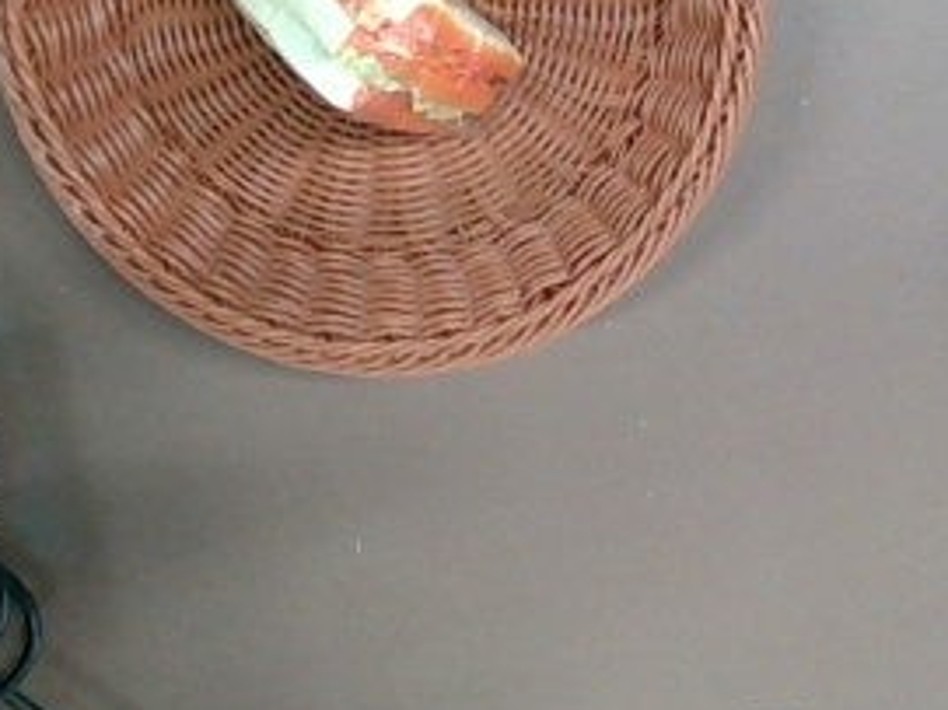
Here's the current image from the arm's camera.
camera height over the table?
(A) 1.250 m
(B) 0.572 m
(B) 0.572 m
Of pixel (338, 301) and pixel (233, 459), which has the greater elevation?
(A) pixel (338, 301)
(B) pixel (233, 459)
(A) pixel (338, 301)
